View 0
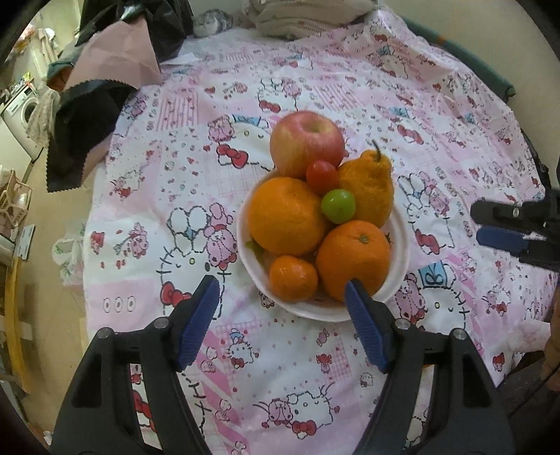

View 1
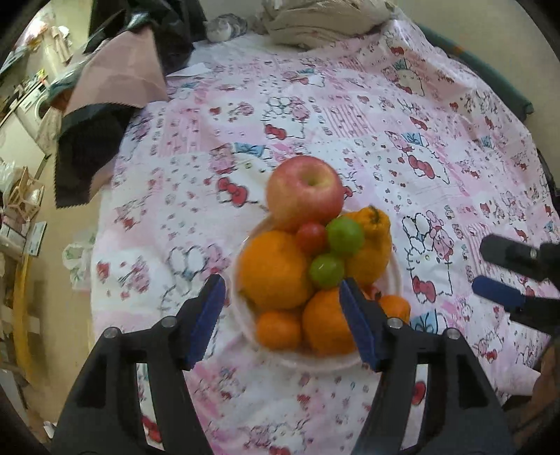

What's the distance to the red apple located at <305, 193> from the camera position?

7.6 inches

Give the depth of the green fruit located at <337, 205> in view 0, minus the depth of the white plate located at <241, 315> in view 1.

-1.1 inches

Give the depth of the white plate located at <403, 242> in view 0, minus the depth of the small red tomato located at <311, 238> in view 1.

1.7 inches

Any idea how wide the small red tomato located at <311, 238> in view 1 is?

1.0 inches

